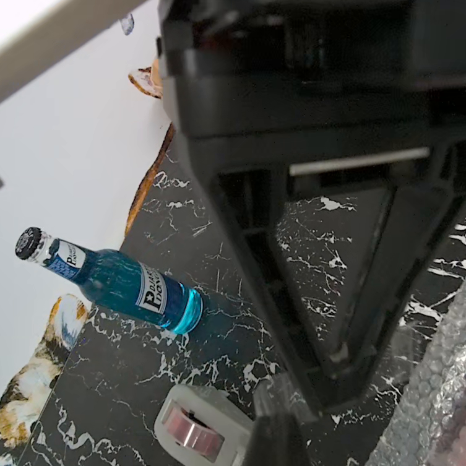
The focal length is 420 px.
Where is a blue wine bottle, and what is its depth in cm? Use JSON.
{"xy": [120, 283], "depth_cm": 41.2}
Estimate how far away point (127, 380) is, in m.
0.521
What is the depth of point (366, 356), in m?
0.107
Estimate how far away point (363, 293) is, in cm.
10.6
